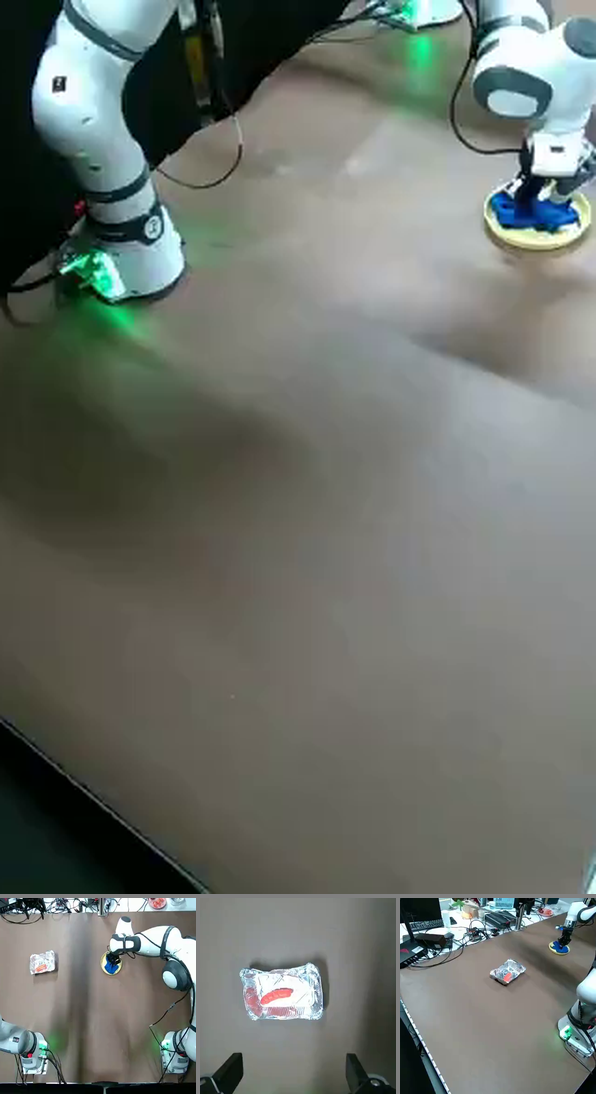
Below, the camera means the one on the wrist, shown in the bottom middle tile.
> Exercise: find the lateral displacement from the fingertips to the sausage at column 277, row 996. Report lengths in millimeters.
My estimate is 80 millimeters to the left.
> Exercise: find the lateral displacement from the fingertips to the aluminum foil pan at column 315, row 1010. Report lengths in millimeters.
My estimate is 33 millimeters to the right.
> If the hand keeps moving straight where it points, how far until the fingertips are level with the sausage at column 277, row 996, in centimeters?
Still 37.0 centimeters.
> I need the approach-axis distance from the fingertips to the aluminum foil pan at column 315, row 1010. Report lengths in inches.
13.6 inches forward.
